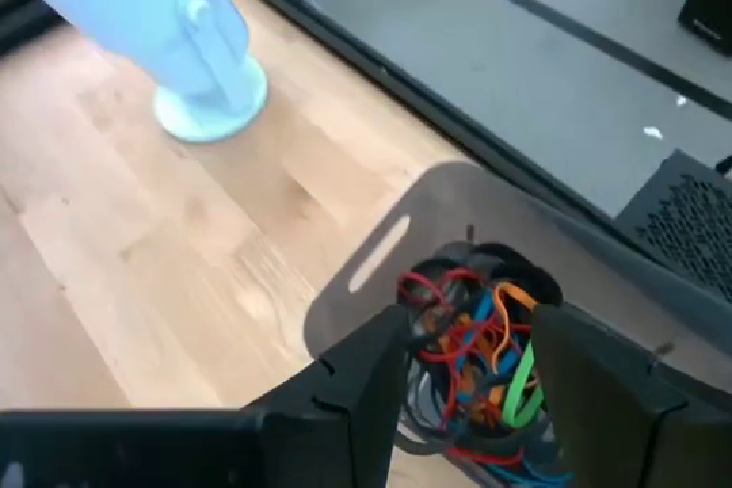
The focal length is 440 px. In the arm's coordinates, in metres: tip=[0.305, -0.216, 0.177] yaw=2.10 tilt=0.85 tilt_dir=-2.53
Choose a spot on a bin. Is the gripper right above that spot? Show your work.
Bin: at (667, 338)
Going straight down, the gripper lands at: (470, 406)
Error right in the image ≈ 0.123 m
Error up in the image ≈ 0.040 m
Image right, in the arm's axes = (cos(yaw), sin(yaw)) = (cos(2.10), sin(2.10)) = (-0.505, 0.863)
Image up, in the arm's axes = (-sin(yaw), cos(yaw)) = (-0.863, -0.505)
Move = error right * image right + error up * image up = 0.123 * (-0.505, 0.863) + 0.040 * (-0.863, -0.505) = (-0.097, 0.086) m
New position = tip + move = (0.305, -0.216) + (-0.097, 0.086) = (0.208, -0.130) m
Length of the move = sqrt((-0.097)^2 + 0.086^2) = 0.130 m
Lined up (within 0.02 m)? 0.130 >= 0.02, so no
